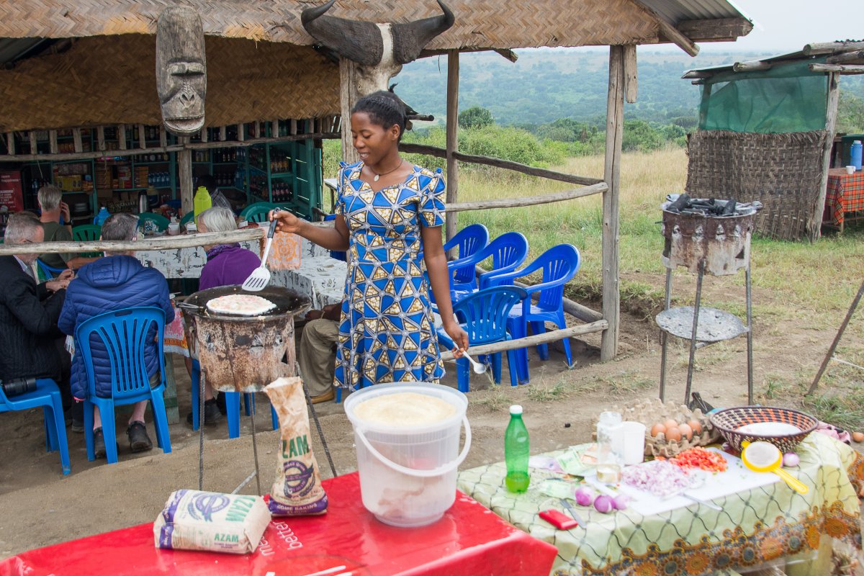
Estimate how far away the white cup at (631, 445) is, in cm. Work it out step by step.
Opposite edges: (632, 421), (632, 465)
Physical size ≈ 17.4 cm
Size in the image = 465 − 421 = 44 px
Focal length ≈ 780 px
Distance from the camera = focal length × physical size / size in the image = 780 × 17.4 / 44 = 308.5 cm
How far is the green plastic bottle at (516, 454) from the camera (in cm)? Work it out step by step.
Opposite edges: (517, 404), (516, 493)
Physical size ≈ 32.5 cm
Size in the image = √((517 − 516)² + (493 − 404)²) = 89 px
Distance from the camera = focal length × physical size / size in the image = 780 × 32.5 / 89 = 284.8 cm
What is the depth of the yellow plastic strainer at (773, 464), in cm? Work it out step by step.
Opposite edges: (740, 455), (807, 488)
Physical size ≈ 29.7 cm
Size in the image = √((807 − 740)² + (488 − 455)²) = 75 px
Distance from the camera = focal length × physical size / size in the image = 780 × 29.7 / 75 = 308.9 cm
